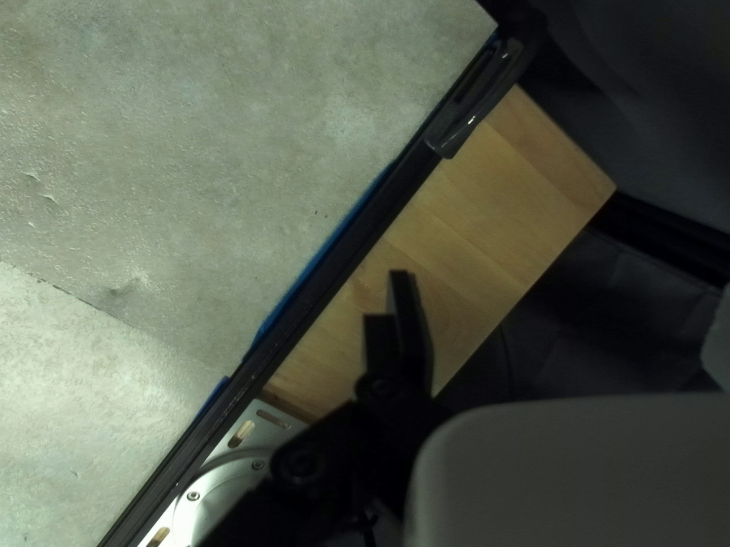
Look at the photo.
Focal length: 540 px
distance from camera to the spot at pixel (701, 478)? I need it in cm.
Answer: 7.0 cm.
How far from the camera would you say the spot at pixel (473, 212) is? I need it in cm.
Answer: 39.8 cm.
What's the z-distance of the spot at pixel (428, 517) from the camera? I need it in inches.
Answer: 2.8 in.
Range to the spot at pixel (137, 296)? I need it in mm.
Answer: 359 mm.
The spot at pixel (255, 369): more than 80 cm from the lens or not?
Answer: No.
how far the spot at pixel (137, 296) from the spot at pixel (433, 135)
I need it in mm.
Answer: 223 mm.
